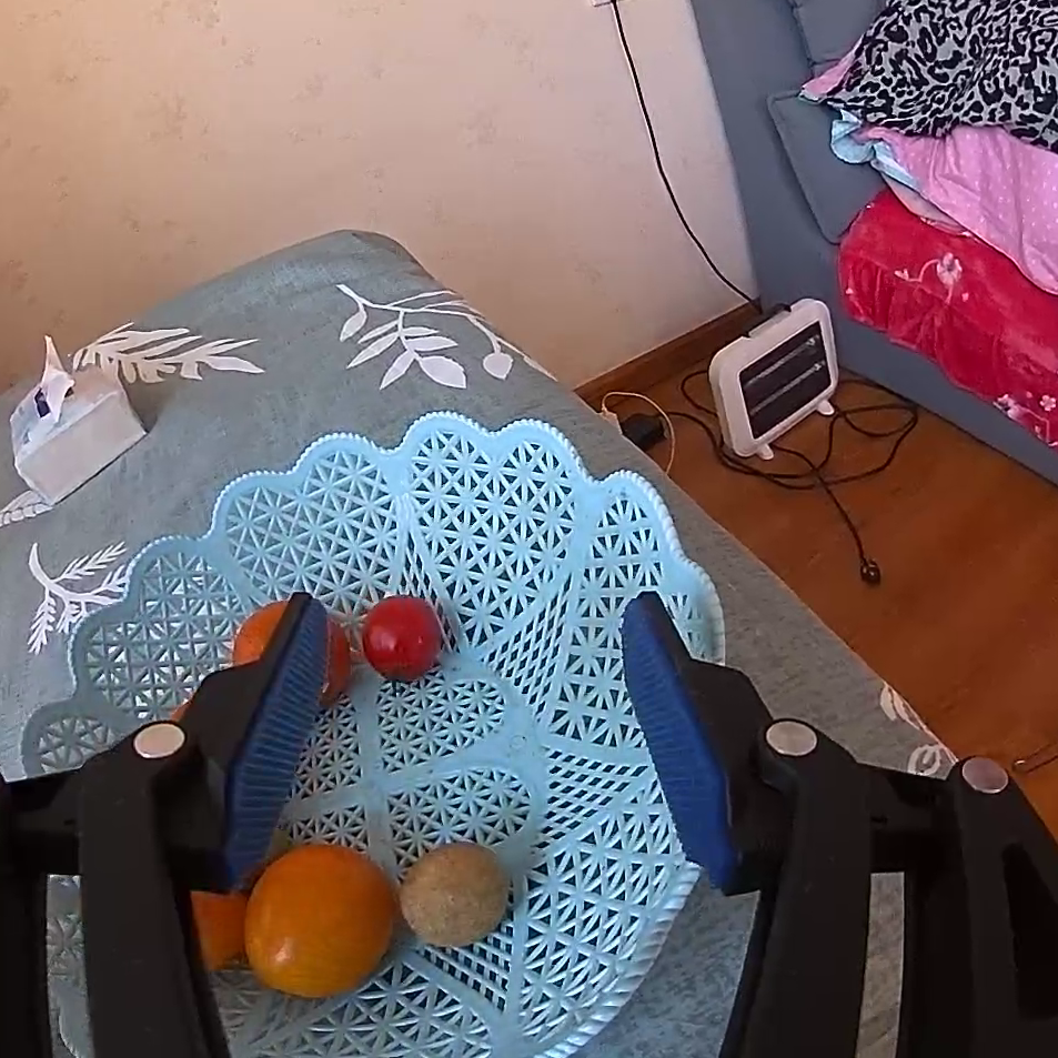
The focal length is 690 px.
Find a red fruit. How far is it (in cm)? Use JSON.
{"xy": [399, 640], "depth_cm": 20.3}
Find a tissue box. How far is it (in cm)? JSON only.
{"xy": [97, 424], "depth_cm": 42.2}
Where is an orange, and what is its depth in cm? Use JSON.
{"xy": [319, 905], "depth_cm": 13.1}
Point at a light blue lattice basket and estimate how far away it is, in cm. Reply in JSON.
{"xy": [516, 749], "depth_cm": 18.0}
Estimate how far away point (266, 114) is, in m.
1.091
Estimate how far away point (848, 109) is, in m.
1.055
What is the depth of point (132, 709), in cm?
20.8
